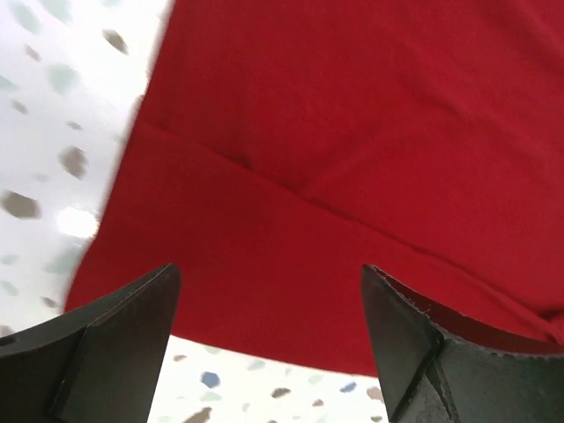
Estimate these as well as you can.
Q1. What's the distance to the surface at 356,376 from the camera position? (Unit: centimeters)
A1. 29.4 cm.

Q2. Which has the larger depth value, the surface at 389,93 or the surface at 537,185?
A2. the surface at 537,185

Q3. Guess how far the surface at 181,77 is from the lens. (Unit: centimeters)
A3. The depth is 20.1 cm.

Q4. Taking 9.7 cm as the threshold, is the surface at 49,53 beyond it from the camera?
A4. yep

